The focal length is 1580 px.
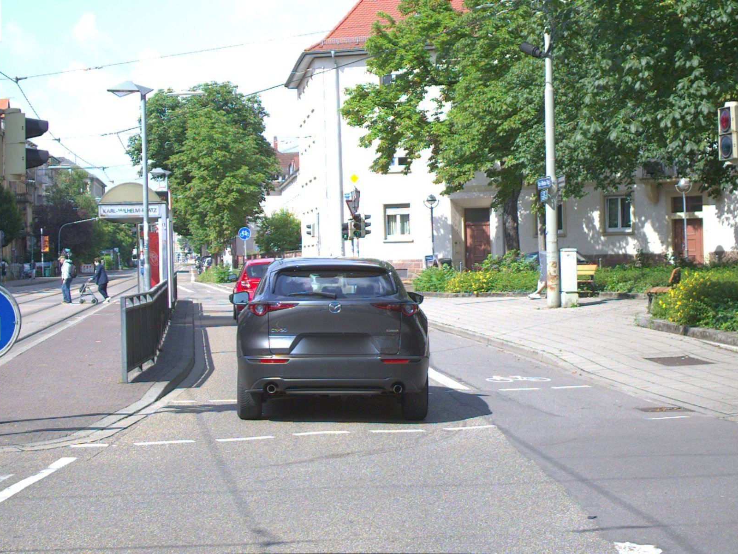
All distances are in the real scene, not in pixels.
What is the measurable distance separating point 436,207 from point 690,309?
1706 inches

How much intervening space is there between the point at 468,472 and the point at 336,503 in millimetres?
1683

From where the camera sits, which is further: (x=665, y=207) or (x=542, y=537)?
(x=665, y=207)

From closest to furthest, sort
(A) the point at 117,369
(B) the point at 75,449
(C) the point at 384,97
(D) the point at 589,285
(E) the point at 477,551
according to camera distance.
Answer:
(E) the point at 477,551, (B) the point at 75,449, (A) the point at 117,369, (D) the point at 589,285, (C) the point at 384,97

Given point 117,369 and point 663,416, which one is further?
point 117,369

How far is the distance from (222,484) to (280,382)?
322 centimetres

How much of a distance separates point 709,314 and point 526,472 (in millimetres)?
14008

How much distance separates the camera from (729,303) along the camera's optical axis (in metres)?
24.2

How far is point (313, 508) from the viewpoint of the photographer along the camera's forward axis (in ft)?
31.3

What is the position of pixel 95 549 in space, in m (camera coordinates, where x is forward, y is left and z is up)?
(8.25, 1.43, -1.41)

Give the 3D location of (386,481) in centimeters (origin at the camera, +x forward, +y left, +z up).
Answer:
(1056, -12, -136)

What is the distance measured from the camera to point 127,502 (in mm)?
9866

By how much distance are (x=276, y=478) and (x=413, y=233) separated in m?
58.2

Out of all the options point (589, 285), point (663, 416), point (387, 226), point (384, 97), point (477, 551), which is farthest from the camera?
point (387, 226)

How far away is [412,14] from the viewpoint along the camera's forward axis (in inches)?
2761

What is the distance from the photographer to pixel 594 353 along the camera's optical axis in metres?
22.6

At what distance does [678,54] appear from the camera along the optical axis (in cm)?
2163

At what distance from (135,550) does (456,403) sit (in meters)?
8.75

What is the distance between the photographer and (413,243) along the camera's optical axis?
68.8 meters

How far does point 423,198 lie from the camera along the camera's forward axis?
6854cm

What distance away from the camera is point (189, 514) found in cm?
930

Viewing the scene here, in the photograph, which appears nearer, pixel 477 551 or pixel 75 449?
pixel 477 551

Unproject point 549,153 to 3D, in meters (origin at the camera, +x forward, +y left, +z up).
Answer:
(41.33, -4.72, 3.20)
